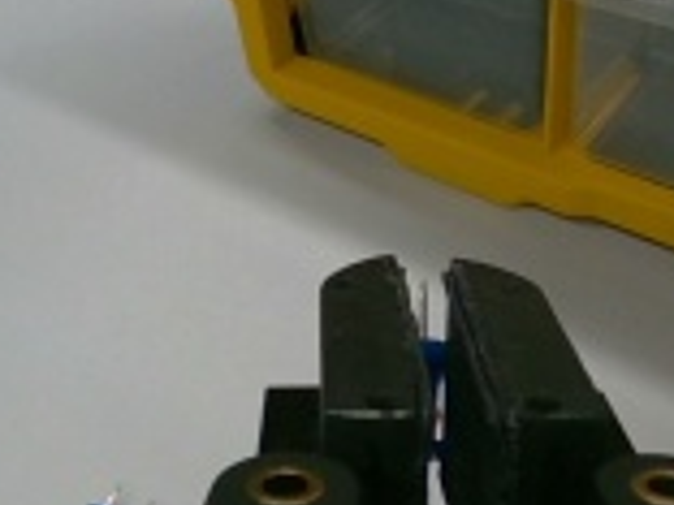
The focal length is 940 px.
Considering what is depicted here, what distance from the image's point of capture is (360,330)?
9.1 centimetres

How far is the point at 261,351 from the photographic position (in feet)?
1.027

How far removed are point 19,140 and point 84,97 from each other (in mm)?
37

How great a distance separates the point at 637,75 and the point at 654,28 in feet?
0.060

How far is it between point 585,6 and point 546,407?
233mm

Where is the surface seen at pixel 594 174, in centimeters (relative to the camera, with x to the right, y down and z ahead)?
(8.7, -2.6, 31.8)

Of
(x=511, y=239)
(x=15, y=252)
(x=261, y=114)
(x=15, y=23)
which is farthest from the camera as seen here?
(x=15, y=23)

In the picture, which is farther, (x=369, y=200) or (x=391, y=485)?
(x=369, y=200)

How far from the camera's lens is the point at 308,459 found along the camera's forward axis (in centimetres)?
7.4

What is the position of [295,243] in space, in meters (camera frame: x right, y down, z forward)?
(-0.015, -0.003, 0.347)

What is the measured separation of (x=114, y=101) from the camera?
1.408 feet

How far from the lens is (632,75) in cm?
29.3

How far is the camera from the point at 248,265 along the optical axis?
34.3 centimetres

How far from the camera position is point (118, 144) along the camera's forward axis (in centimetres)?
40.6

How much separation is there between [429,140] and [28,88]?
0.208 meters

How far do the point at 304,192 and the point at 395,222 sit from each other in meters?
0.041

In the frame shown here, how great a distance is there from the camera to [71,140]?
412 mm

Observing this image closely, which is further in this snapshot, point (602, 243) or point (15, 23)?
point (15, 23)

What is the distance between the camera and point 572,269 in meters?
0.322

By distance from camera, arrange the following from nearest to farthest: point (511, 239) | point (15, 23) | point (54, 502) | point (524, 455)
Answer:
point (524, 455), point (54, 502), point (511, 239), point (15, 23)

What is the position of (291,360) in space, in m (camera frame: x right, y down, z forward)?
(-0.015, 0.036, 0.308)

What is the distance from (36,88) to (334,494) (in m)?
0.413

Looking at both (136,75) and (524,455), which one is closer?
(524,455)
